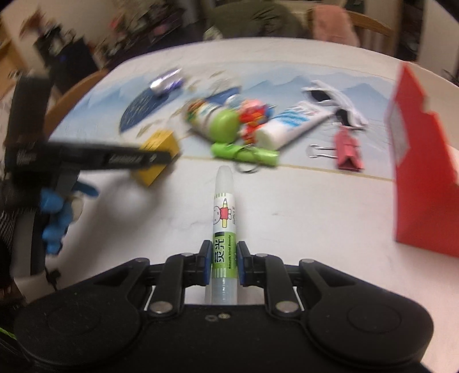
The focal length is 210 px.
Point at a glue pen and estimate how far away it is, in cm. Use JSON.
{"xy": [223, 290], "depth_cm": 12.3}
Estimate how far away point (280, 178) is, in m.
0.242
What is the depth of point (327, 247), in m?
0.191
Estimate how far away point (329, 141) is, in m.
0.257
